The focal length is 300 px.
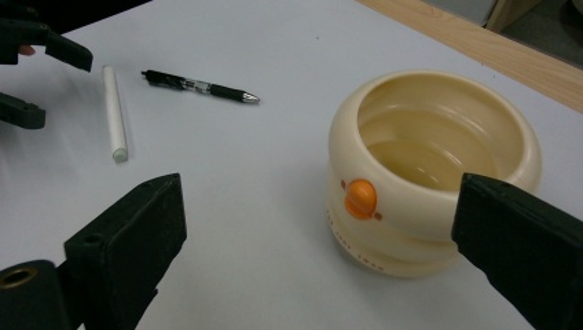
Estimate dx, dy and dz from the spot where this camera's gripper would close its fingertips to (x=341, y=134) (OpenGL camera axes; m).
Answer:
(0.017, 0.022, -0.039)

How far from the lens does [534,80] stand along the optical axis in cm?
32.4

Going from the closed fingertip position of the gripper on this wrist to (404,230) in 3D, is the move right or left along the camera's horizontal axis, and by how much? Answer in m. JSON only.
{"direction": "right", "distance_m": 0.045}

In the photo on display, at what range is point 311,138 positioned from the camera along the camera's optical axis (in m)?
0.275

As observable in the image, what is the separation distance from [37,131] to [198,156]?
18.2 cm

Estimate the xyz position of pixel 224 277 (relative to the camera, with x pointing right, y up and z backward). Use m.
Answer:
(-0.046, -0.079, -0.208)

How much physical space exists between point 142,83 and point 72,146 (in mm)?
100

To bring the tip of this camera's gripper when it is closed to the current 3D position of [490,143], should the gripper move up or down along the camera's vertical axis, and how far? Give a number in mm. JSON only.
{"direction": "up", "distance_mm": 19}

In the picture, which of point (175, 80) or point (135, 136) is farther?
point (175, 80)

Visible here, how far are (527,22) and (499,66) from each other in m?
1.388

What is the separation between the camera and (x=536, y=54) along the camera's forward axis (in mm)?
348

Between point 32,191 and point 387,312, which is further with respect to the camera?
point 32,191

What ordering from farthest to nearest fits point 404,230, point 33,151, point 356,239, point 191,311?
point 33,151, point 191,311, point 356,239, point 404,230

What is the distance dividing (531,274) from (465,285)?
150mm

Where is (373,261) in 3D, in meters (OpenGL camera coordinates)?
(0.051, -0.060, -0.183)

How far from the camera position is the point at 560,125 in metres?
0.263

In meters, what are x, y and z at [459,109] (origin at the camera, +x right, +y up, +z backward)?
(0.102, 0.034, -0.180)

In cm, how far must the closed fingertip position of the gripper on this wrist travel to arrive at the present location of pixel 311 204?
12.7

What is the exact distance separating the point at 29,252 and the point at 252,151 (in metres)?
0.189

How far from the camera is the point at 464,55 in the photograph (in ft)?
1.067

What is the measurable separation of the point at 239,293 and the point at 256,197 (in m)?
0.074

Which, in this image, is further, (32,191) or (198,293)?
(32,191)

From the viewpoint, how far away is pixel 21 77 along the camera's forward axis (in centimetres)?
35.9

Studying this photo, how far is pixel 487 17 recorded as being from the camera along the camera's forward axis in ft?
3.938

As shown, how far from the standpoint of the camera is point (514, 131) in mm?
159

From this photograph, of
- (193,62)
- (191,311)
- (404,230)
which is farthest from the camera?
(193,62)

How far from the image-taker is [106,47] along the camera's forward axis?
0.386 metres
